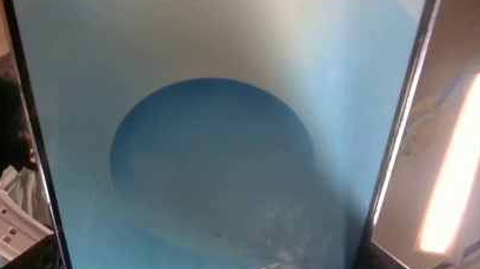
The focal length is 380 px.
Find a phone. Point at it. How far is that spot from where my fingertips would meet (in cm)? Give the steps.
Where the fingertips would meet: at (206, 255), depth ≈ 9.5 cm
Phone: at (218, 32), depth ≈ 6.4 cm
Forward = object depth − fingertip depth = 6.4 − 9.5 = -3.1 cm
Right of the fingertips ≈ 0.2 cm
Down from the fingertips ≈ -4.9 cm
Distance = √(forward² + right² + down²) = √((-3.1)² + 0.2² + (-4.9)²) = 5.8 cm
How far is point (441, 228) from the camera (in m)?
2.673
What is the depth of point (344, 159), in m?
0.073
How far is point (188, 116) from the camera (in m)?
0.071
